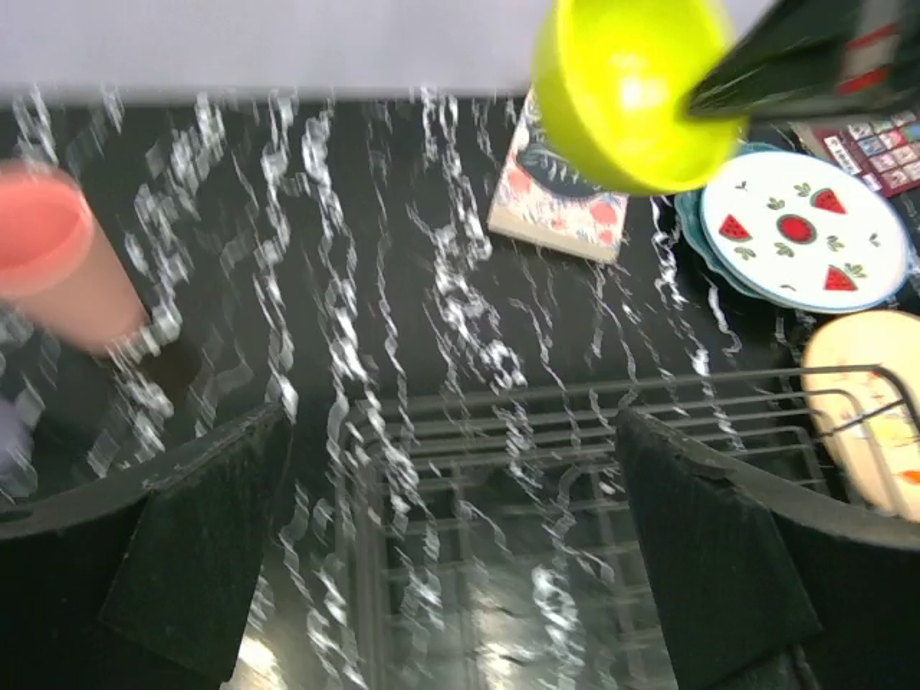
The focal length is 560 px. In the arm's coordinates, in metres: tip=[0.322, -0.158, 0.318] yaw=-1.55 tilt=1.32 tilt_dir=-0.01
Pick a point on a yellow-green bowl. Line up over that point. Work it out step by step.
Yellow-green bowl: pixel (618, 63)
Going straight down, the gripper lands at: (410, 551)
Offset right in the picture ≈ 0.087 m
Offset up in the picture ≈ 0.214 m
Picture right, in the arm's axes = (cos(yaw), sin(yaw)) = (cos(-1.55), sin(-1.55)) = (0.021, -1.000)
Picture up, in the arm's axes = (-sin(yaw), cos(yaw)) = (1.000, 0.021)
Move = offset right × picture right + offset up × picture up = 0.087 × (0.021, -1.000) + 0.214 × (1.000, 0.021) = (0.216, -0.083) m
Target = tip + move = (0.322, -0.158) + (0.216, -0.083) = (0.538, -0.241) m
Length of the move = √(0.216² + (-0.083)²) = 0.231 m
Lined up already (within 0.02 m)? 0.231 ≥ 0.02, so no
